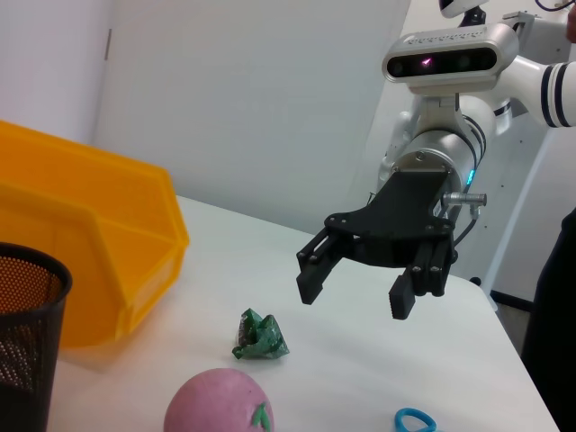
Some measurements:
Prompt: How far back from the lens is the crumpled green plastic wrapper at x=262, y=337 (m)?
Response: 0.447

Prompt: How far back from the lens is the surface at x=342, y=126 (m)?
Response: 0.797

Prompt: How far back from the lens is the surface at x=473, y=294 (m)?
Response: 0.737

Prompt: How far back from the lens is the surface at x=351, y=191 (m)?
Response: 0.825

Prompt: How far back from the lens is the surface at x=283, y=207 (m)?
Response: 0.840

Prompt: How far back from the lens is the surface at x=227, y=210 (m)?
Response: 0.804

